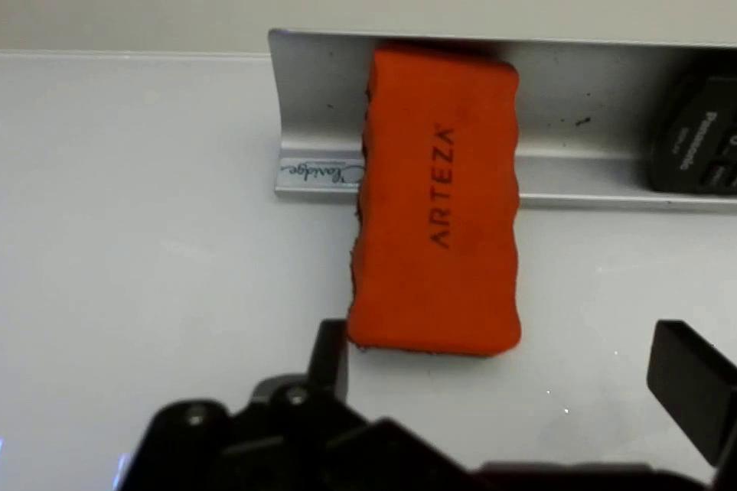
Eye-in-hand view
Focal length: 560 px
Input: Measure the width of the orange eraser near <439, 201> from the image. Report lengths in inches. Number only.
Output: 2.1
